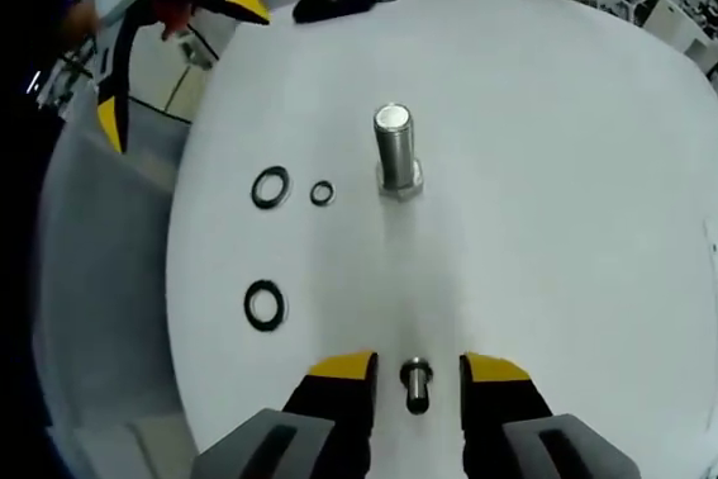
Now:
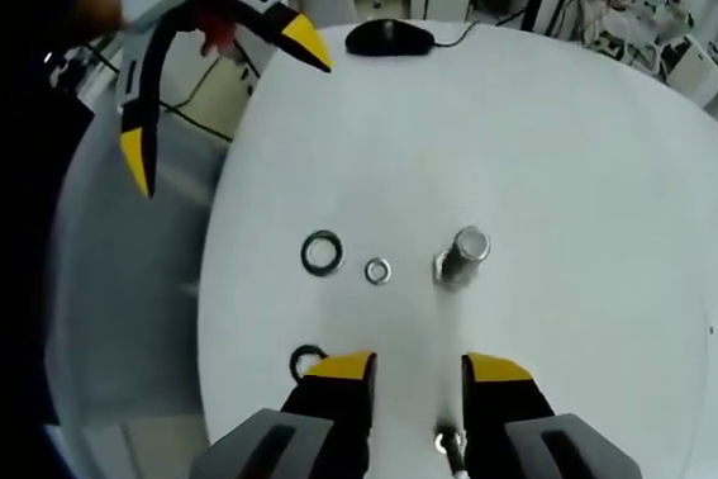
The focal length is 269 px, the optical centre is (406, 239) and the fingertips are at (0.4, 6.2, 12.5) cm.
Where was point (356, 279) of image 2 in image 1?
[303, 204]
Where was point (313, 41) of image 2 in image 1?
[250, 2]
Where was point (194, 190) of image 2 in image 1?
[159, 171]
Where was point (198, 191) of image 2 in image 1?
[163, 170]
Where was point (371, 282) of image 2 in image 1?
[317, 204]
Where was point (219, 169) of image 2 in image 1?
[182, 146]
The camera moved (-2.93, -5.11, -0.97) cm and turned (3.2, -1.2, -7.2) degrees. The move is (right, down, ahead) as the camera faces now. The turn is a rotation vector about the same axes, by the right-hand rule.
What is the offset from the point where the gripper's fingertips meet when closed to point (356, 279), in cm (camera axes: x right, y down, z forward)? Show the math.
Same point in image 1: (303, 204)
Lens distortion: small
With the camera's turn undone = (303, 204) rotated by (-3.2, 1.2, 7.2) degrees = (314, 207)
Parallax in y = 207 - 279 = -72 px
Pixels from centre = 207 - 239 = -32 px
Depth = (focal length * move down - pixels from centre * move ahead) / parallax = (269 * (-5.11) - (-32) * (-0.97)) / (-72) = (-1374.59 - 31.04) / (-72) = -1405.63 / (-72) = 19.5 cm
Right of the camera = (x - centre x) * depth / focal length = (356 - 406) * 19.5 / 269 = -3.6 cm
Down from the camera = (y - centre y) * depth / focal length = (279 - 239) * 19.5 / 269 = 2.9 cm
Offset = (right, down, depth) - fingertips = (-3.6, 2.9, 19.5) - (0.4, 6.2, 12.5) = (-4.0, -3.3, 7.0) cm
Is that point where the fingertips would close? no
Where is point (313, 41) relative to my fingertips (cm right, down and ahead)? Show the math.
Same point in image 1: (250, 2)
Lens distortion: too large to triangulate
Depth ~ 13.7 cm
Right of the camera ~ -6.3 cm
Down from the camera ~ -13.4 cm
Offset = (right, down, depth) - fingertips = (-6.3, -13.4, 13.7) - (0.4, 6.2, 12.5) = (-6.7, -19.6, 1.2) cm
Is that point where the fingertips would close? no
